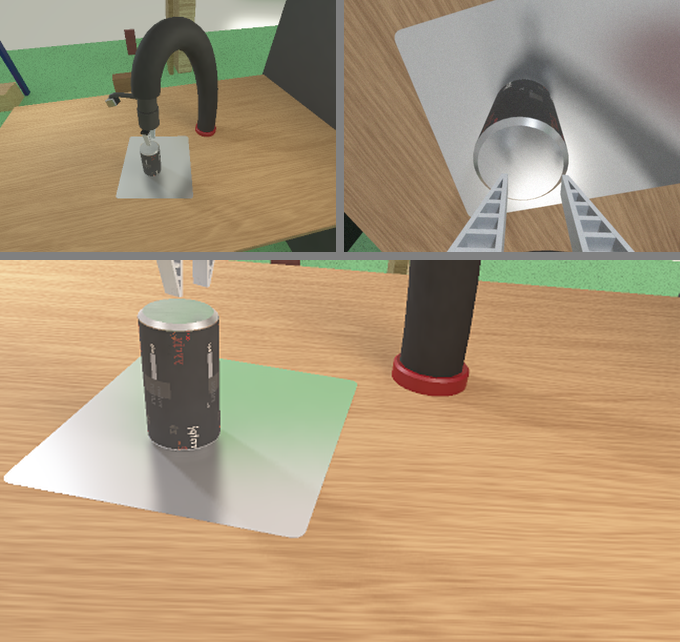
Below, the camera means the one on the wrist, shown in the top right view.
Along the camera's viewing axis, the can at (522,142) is 16.3 cm out.
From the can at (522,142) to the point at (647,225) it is 27.5 cm.
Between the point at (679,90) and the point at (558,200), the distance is 18.8 cm.
